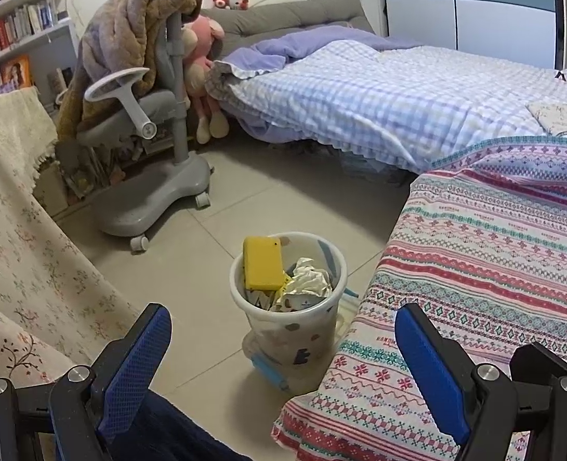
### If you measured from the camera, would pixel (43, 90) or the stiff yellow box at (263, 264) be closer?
stiff yellow box at (263, 264)

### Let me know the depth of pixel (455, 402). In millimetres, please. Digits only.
64

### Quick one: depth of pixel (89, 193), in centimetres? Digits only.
139

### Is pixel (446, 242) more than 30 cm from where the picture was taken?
yes

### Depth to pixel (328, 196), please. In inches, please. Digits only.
48

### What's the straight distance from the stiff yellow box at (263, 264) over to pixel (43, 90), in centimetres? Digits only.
146

